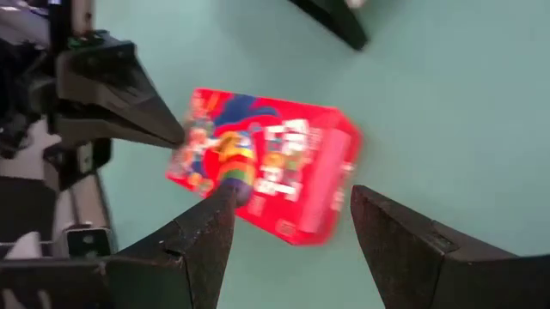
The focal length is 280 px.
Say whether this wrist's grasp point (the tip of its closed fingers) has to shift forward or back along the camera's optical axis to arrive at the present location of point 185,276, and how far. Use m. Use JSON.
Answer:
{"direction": "back", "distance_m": 0.049}

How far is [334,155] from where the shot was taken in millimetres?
149

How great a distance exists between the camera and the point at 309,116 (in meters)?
0.16

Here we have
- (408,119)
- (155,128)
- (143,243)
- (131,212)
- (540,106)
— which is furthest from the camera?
(131,212)

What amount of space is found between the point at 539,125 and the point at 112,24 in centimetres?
54.8

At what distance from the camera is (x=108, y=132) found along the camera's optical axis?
0.19 metres

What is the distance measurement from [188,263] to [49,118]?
18.4cm

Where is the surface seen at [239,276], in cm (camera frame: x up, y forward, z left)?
(-9.6, 21.5, 2.5)

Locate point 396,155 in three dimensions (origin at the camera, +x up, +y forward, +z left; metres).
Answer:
(-0.002, 0.163, -0.073)

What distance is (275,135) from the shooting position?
0.542ft

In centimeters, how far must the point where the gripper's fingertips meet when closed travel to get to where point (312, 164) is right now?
4.3

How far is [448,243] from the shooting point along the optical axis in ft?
0.20

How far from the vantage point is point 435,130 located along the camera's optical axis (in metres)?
0.15

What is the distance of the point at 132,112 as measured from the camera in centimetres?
18.2

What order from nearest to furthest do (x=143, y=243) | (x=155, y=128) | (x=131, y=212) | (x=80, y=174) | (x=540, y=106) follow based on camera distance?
1. (x=143, y=243)
2. (x=540, y=106)
3. (x=155, y=128)
4. (x=80, y=174)
5. (x=131, y=212)

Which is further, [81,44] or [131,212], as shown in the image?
[131,212]

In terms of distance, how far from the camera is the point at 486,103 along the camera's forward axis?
0.467ft

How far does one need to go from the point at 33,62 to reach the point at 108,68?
4.1cm

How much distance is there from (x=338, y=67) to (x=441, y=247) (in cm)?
16.1

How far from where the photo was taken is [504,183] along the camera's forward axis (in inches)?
5.19

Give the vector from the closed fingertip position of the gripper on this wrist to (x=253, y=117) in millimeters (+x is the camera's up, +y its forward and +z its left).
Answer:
(41, 67, 23)

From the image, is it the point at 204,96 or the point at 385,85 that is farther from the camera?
the point at 204,96

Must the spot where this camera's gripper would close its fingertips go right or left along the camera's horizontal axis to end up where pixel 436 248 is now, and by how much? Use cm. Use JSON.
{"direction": "right", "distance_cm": 2.5}

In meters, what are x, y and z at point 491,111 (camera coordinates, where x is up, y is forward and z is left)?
(0.021, 0.141, -0.111)

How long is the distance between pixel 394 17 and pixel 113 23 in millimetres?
454

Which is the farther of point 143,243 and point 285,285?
point 285,285

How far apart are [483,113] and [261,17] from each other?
0.20 meters
